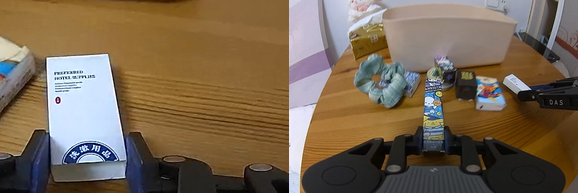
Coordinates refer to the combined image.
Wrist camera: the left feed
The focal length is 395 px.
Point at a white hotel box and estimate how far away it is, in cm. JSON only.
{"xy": [83, 109], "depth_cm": 15.6}
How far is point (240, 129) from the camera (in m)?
0.185
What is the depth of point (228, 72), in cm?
21.1
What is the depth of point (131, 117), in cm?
19.4
